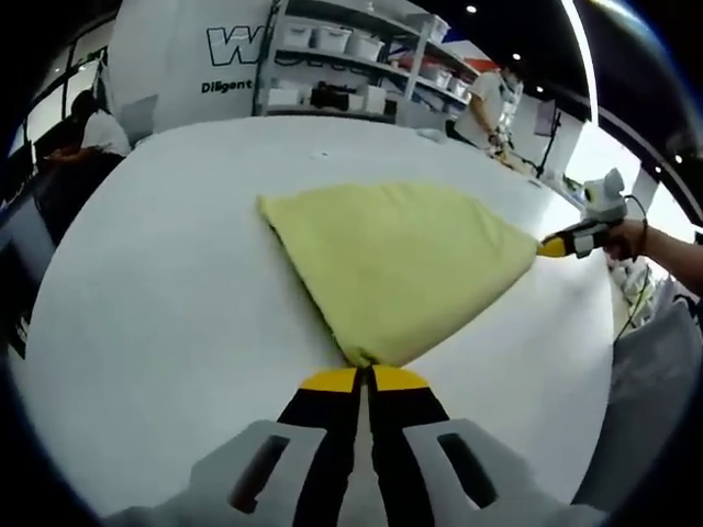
- Which has the larger distance to the camera, the spot at (199, 155) or the spot at (475, 251)?
Options: the spot at (475, 251) | the spot at (199, 155)
- the spot at (199, 155)
- What's the camera's distance to the spot at (214, 326)?
Options: 23.7 inches | 14.0 inches | 8.3 inches | 4.9 inches
- 4.9 inches
- is the spot at (283, 224) nearer to camera compared to the spot at (343, 110)
Options: Yes | No
- Yes
- Estimate the camera's range to the spot at (506, 200).
Options: 11.3 inches | 18.9 inches | 31.8 inches
- 18.9 inches
